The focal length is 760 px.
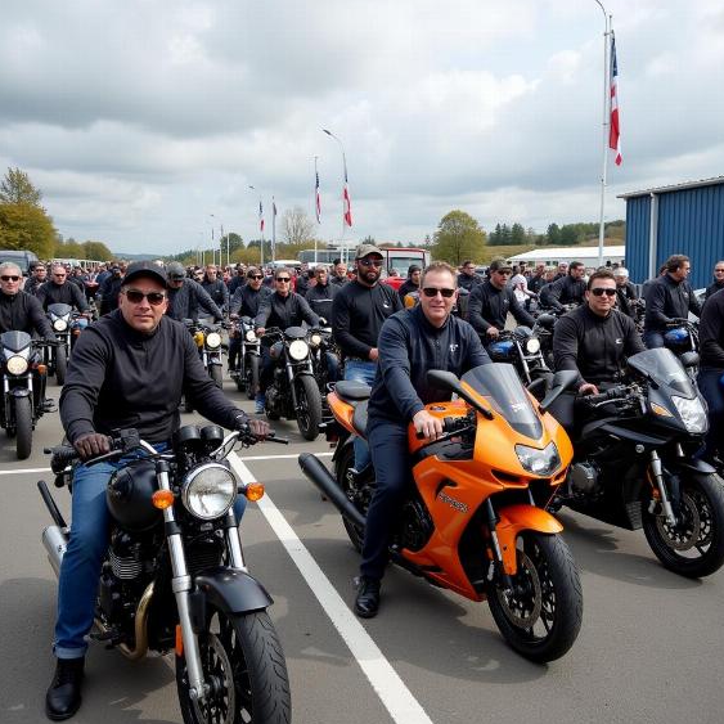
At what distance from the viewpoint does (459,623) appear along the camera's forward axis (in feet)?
12.9

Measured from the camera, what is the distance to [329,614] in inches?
160

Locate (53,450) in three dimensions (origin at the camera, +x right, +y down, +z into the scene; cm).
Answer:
(-126, 36, 308)

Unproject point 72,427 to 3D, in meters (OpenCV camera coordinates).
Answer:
(-1.20, 0.27, 3.14)

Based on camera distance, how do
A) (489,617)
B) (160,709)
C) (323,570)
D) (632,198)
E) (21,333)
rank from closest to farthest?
(160,709) → (489,617) → (323,570) → (21,333) → (632,198)

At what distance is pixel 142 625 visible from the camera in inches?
119

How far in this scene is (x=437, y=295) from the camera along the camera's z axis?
420 centimetres

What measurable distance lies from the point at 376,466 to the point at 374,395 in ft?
1.44

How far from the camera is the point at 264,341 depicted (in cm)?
969

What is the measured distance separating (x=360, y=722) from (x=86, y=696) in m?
1.18

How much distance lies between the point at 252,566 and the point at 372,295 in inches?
132

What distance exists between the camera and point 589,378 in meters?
5.70

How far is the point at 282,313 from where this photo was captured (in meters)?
10.0

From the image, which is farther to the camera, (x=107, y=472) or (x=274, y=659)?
(x=107, y=472)

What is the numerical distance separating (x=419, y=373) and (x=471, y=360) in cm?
32

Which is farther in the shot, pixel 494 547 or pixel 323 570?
pixel 323 570

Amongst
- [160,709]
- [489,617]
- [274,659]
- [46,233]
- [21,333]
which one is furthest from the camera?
[46,233]

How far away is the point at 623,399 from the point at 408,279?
8.78 m

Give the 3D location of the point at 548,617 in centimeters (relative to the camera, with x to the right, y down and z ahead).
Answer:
(84, 115, 341)

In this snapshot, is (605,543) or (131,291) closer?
(131,291)

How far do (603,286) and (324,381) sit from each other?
514cm

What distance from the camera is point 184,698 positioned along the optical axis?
9.27ft

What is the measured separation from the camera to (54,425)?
9.40 m
